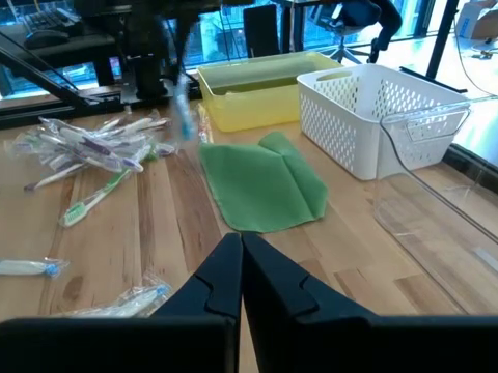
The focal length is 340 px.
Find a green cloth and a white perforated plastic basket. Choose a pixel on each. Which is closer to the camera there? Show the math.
Green cloth: at (270, 192), depth ~ 40.1 cm
White perforated plastic basket: at (350, 96), depth ~ 55.1 cm
Comparison: 40.1 < 55.1
Answer: green cloth
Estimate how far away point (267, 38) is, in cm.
306.9
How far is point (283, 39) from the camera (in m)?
2.867
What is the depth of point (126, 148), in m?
0.480
